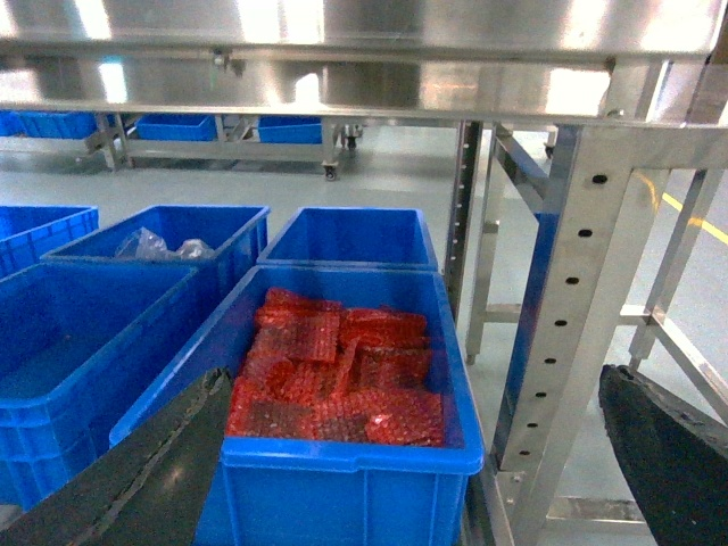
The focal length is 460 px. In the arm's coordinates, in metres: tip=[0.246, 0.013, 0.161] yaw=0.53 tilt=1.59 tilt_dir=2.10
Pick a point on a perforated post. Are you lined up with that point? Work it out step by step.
Perforated post: at (563, 330)
Spot straight below the gripper: below the image
Gap right in the image: about 0.181 m
Gap up in the image: about 0.301 m
Image right, in the arm's axes = (cos(yaw), sin(yaw)) = (cos(0.53), sin(0.53)) = (0.863, 0.506)
Image up, in the arm's axes = (-sin(yaw), cos(yaw)) = (-0.506, 0.863)
Move = gap right * image right + gap up * image up = 0.181 * (0.863, 0.506) + 0.301 * (-0.506, 0.863) = (0.004, 0.351) m
Target = tip + move = (0.246, 0.013) + (0.004, 0.351) = (0.250, 0.364) m
Distance to move = sqrt(0.004^2 + 0.351^2) = 0.351 m
Lined up (within 0.02 m)? 0.351 >= 0.02, so no
